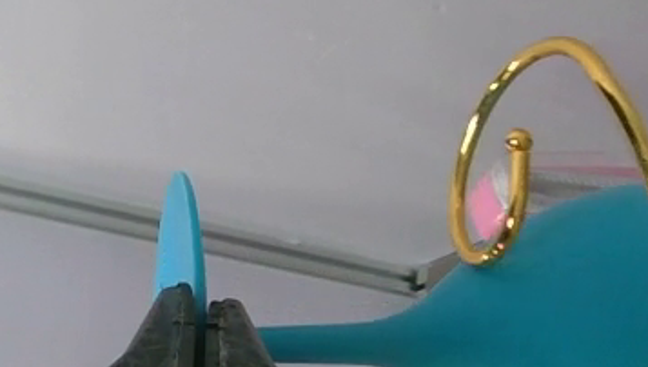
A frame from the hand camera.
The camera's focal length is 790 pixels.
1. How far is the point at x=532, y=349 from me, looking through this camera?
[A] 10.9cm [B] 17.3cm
B
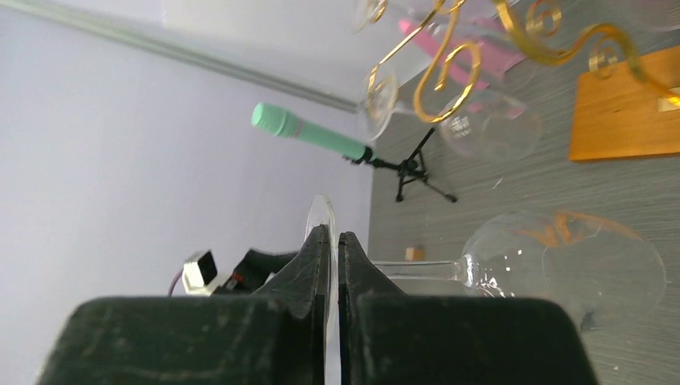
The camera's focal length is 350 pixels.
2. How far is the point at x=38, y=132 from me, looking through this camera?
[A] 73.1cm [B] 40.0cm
A
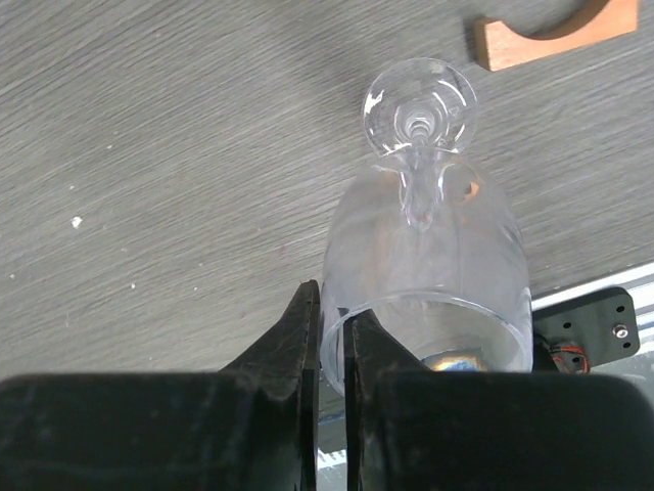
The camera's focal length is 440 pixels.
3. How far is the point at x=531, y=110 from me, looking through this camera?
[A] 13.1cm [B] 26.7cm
B
